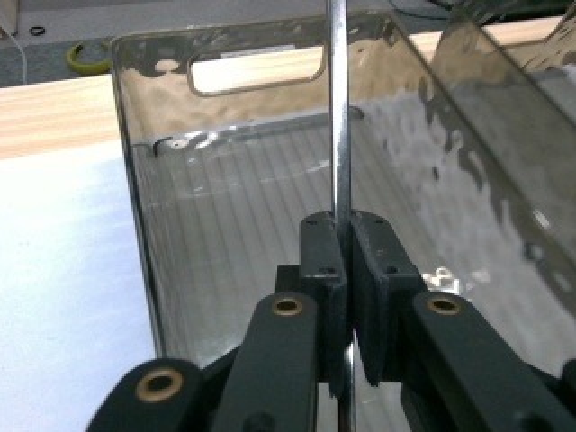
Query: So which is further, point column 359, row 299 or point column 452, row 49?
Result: Point column 452, row 49
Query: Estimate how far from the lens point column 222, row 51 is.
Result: 0.22 metres
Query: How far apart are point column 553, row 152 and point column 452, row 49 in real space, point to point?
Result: 0.10 metres
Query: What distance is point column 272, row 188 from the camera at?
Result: 0.24 metres
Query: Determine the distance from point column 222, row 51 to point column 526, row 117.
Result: 0.17 metres
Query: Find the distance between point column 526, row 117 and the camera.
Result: 0.21 metres
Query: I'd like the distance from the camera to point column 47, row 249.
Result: 0.22 metres
